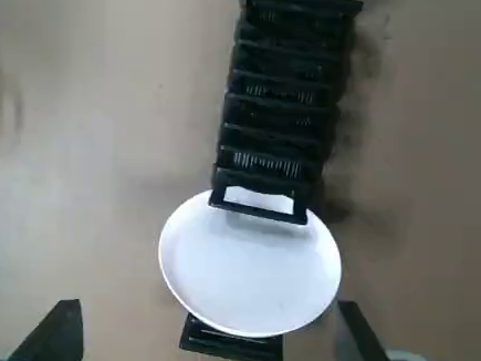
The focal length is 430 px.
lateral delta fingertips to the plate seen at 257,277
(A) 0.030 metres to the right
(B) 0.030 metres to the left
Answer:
(A) 0.030 metres to the right
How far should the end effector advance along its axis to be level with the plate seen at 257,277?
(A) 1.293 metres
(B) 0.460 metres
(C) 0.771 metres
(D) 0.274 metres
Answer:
(D) 0.274 metres
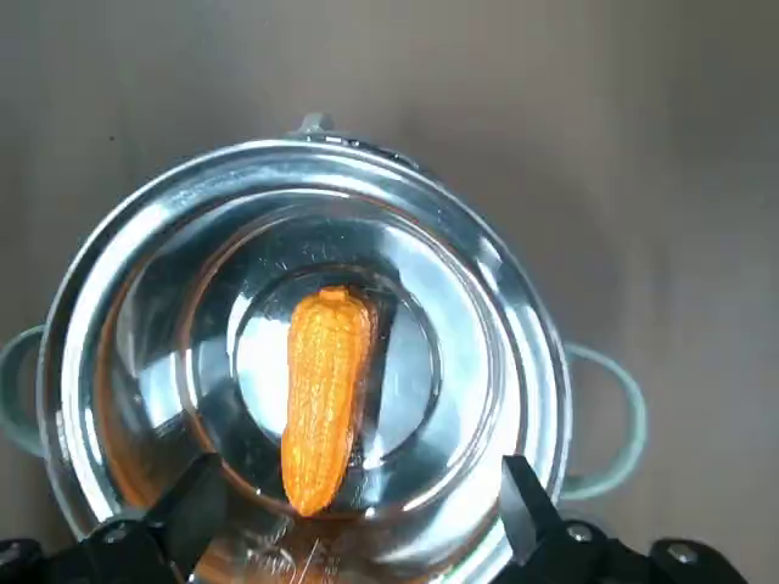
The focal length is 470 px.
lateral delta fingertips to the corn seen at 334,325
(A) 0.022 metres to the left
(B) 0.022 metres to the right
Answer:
(A) 0.022 metres to the left
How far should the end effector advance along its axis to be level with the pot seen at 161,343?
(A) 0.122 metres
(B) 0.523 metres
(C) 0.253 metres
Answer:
(A) 0.122 metres
